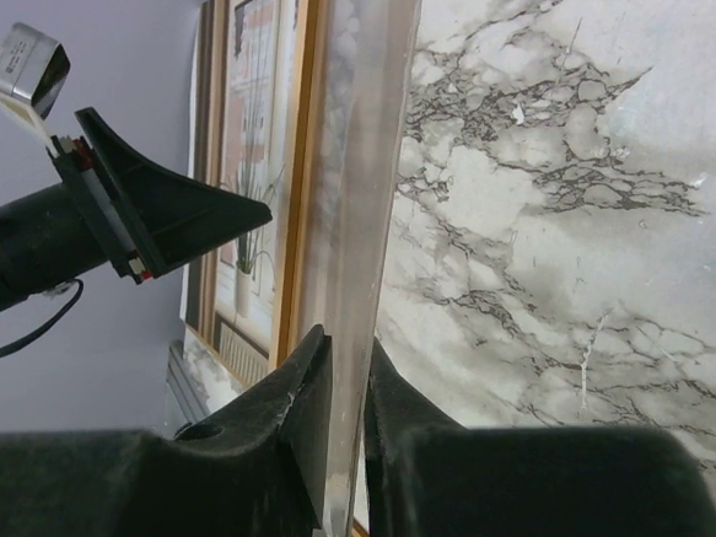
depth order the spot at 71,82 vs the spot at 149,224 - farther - the spot at 71,82
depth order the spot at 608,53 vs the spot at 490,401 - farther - the spot at 490,401
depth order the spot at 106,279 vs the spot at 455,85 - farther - the spot at 106,279
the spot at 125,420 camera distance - 74.8cm
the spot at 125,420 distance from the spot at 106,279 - 24.3cm
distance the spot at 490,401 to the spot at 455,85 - 16.7cm
